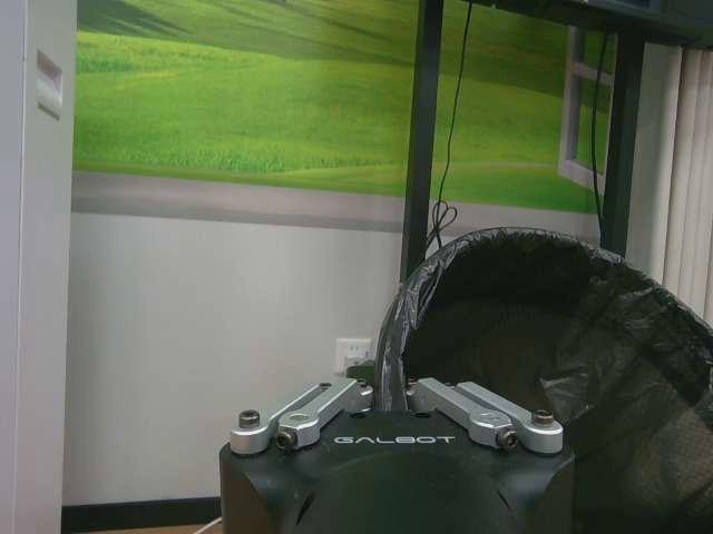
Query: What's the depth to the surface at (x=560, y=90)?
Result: 112.9 cm
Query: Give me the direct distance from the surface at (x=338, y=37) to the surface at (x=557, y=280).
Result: 92.1 cm
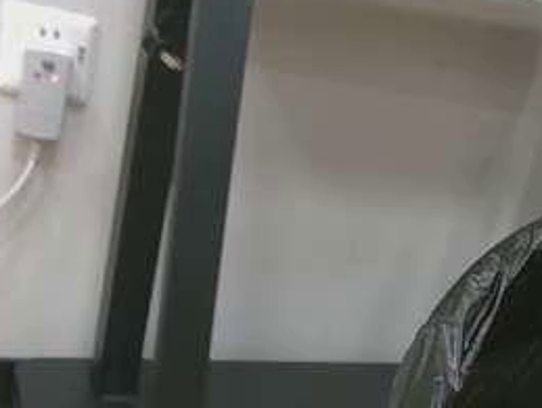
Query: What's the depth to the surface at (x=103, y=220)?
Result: 92.1 cm
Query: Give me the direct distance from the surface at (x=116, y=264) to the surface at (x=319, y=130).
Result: 30.3 cm
